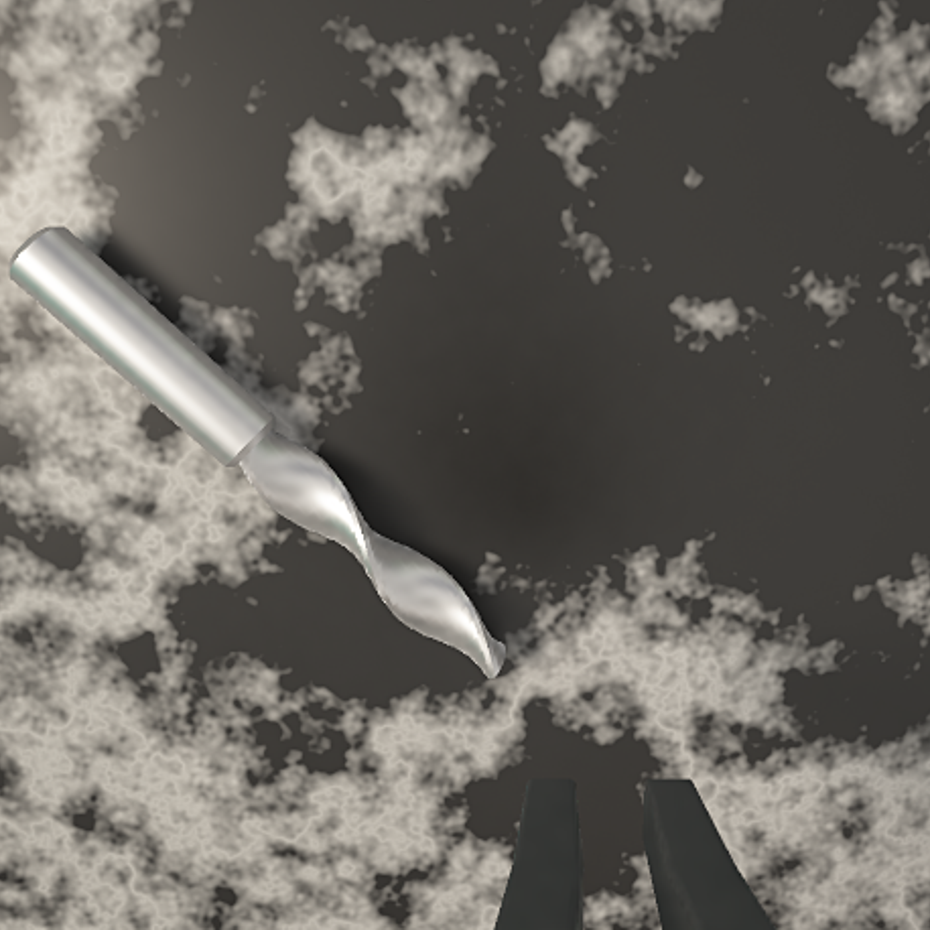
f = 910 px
Operator: Tool frame: the drill bit near (238,431)'s up/down offset from the tool axis? Measure in centimeters.
Robot: up: 4.4
Operator: How far is the surface at (110,147) from the fingertips, broken down into sideways, up-down and forward-back? Measure in centimeters.
Robot: left: 8.1, up: 9.1, forward: 5.2
Operator: In tool terms, how much left/right and up/down until the tool tip points at the surface at (425,122)? Measure in centimeters.
Robot: left: 2.8, up: 9.5
Operator: Does the drill bit near (238,431) lie on the left-hand or right-hand side of the gripper?
Robot: left
Operator: How far does the hand have to reach forward to get level with the drill bit near (238,431)? Measure in centimeters. Digits only.
Robot: 4.0
Operator: tcp to the surface at (425,122) along the approach axis, how far
Measure in centimeters. Digits only.
Robot: 5.5
